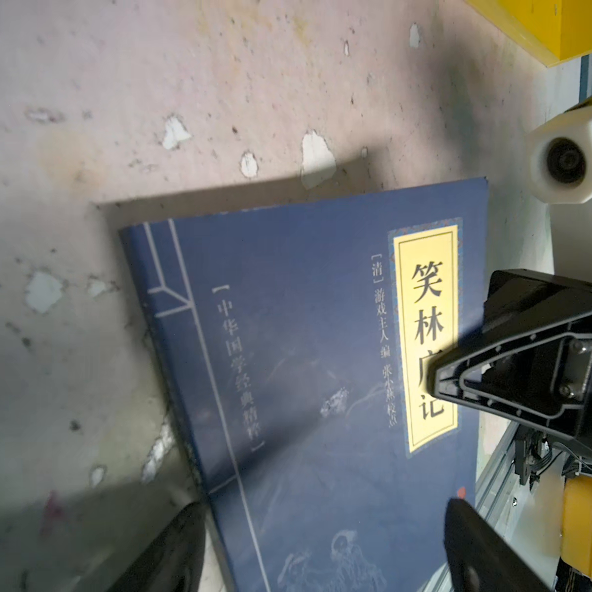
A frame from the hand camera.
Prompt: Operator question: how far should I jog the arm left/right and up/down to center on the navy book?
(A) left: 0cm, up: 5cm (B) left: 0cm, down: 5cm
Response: A

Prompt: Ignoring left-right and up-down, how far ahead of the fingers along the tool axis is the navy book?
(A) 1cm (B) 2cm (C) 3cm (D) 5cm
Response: C

